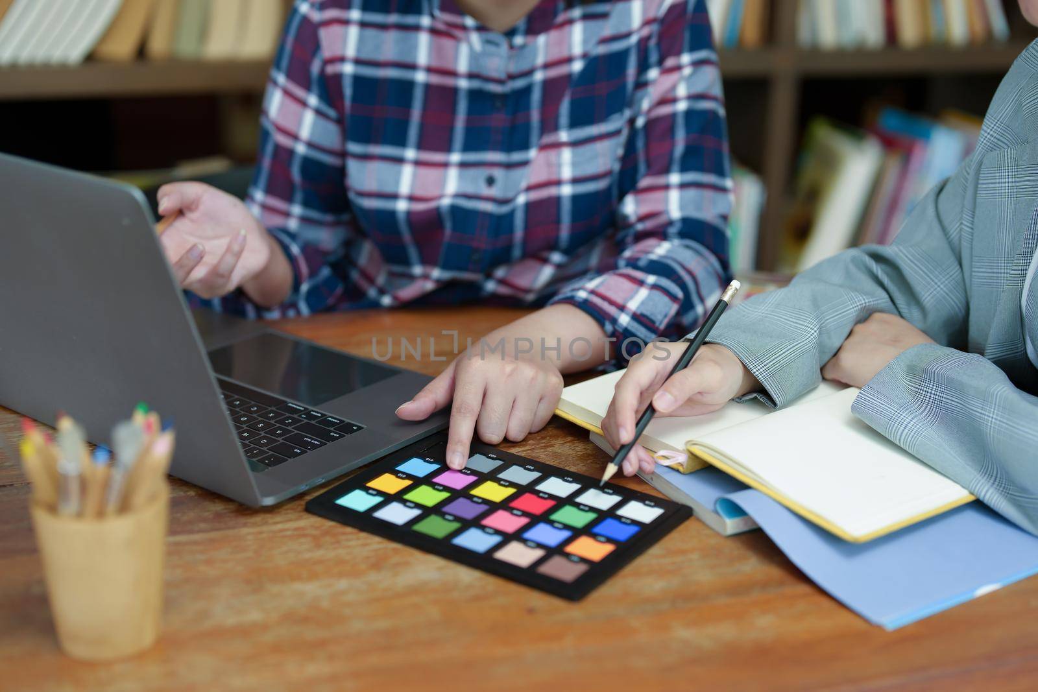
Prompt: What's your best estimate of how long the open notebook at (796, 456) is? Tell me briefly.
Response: Somewhere around 28.4 centimeters.

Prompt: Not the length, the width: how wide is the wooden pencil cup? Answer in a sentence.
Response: I'd estimate 7.9 centimeters.

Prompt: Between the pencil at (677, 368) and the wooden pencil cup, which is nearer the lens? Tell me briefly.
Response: The wooden pencil cup, by the look of it.

